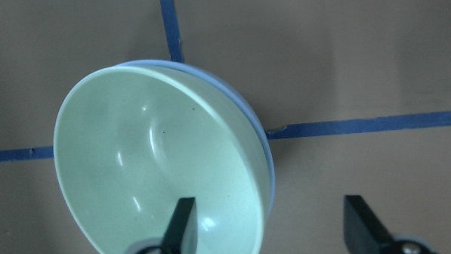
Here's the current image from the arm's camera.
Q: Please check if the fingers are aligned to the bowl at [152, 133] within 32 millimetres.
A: No
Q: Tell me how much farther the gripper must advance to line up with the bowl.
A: 93 millimetres
